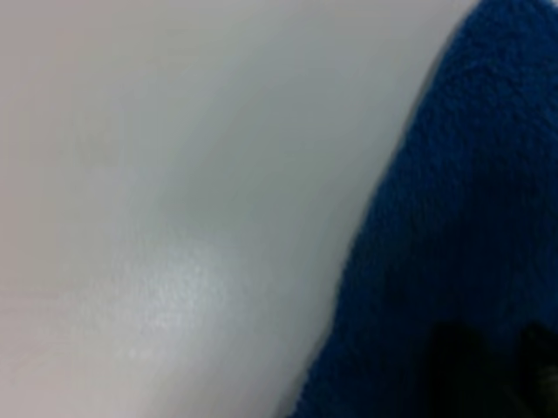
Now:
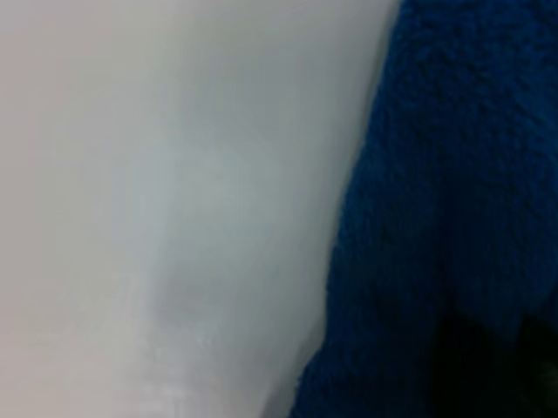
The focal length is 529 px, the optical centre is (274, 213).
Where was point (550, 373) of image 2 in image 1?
on the gripper
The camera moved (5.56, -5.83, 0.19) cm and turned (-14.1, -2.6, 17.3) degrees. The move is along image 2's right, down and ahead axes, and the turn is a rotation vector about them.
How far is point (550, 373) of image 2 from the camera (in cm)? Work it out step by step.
Match in image 1: it moves with the camera, so can't triangulate
Depth ≈ 11.2 cm
